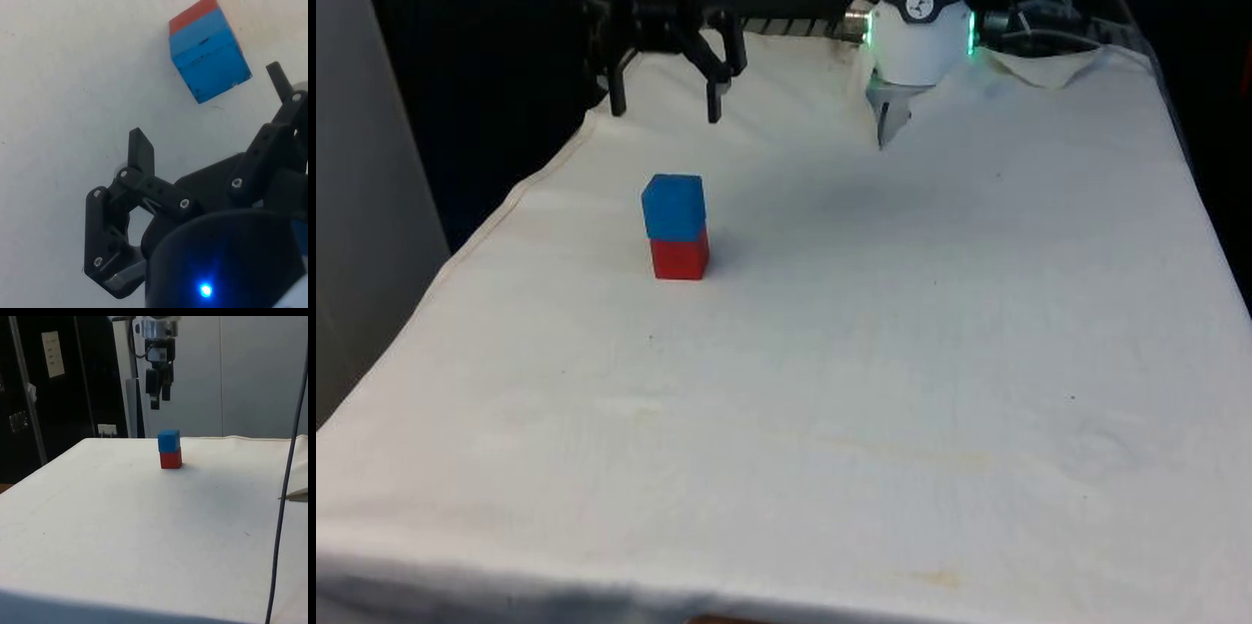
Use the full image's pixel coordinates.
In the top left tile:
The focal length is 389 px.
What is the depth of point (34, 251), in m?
0.59
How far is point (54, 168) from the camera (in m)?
0.50
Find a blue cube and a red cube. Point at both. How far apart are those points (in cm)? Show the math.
Blue cube: pixel (208, 55), depth ≈ 30.5 cm
Red cube: pixel (192, 15), depth ≈ 35.5 cm
Difference across the image ≈ 5.0 cm
Depth difference = 35.5 - 30.5 = 5.0 cm
Straight-line distance = √(difference across the image² + depth difference²) = √(5.0² + 5.0²) = 7.1 cm
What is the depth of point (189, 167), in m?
0.50
